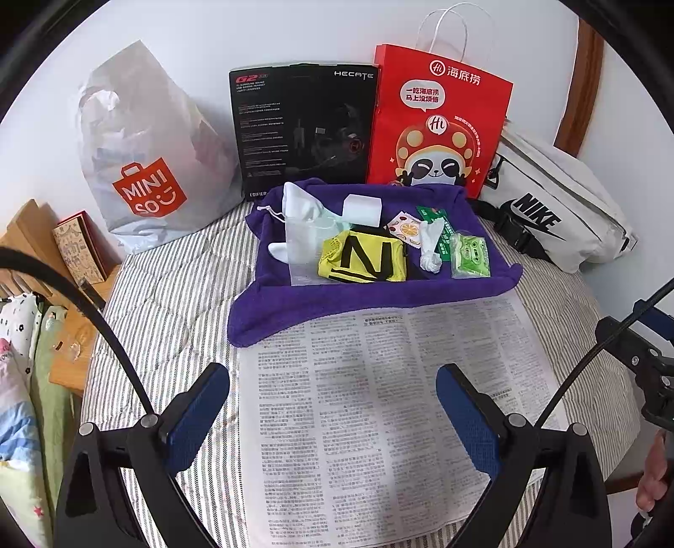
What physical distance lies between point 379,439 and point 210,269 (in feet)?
0.975

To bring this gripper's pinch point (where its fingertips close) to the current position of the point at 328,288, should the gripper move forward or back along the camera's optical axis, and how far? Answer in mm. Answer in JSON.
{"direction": "forward", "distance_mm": 141}

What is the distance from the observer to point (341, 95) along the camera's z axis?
29.0cm

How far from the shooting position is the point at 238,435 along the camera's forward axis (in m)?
0.207

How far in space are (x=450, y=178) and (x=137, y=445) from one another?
1.665ft

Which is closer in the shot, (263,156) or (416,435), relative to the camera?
(416,435)

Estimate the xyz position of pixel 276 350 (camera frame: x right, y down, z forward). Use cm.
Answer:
(-6.0, 6.2, 26.5)

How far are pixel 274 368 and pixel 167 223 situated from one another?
0.275 meters

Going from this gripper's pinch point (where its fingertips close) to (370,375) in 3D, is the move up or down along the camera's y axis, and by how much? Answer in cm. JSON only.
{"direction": "down", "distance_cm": 5.0}

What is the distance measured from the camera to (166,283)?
0.312 meters

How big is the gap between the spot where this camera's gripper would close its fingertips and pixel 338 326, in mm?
153

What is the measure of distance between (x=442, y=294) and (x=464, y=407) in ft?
0.751

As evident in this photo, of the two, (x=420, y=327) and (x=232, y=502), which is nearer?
(x=232, y=502)

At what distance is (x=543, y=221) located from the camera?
1.119 feet

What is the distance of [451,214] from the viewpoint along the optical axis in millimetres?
410

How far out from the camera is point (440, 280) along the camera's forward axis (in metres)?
0.282

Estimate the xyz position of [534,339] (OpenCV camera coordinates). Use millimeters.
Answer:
(279, 65, 271)

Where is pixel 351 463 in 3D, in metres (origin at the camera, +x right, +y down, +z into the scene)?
(0.017, 0.154, 0.195)

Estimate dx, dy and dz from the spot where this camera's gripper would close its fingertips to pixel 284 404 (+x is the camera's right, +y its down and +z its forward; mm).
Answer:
(-46, 74, 98)

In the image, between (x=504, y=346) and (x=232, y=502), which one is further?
(x=504, y=346)

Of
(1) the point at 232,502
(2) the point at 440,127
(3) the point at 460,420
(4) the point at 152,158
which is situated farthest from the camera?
(2) the point at 440,127

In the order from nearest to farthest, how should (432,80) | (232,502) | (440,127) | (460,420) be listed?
(460,420) → (232,502) → (432,80) → (440,127)

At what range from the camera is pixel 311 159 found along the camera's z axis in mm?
373

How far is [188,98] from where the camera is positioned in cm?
24.2

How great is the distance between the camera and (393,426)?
21.7cm

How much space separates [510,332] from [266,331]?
1.010ft

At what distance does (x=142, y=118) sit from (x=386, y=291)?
0.344 m
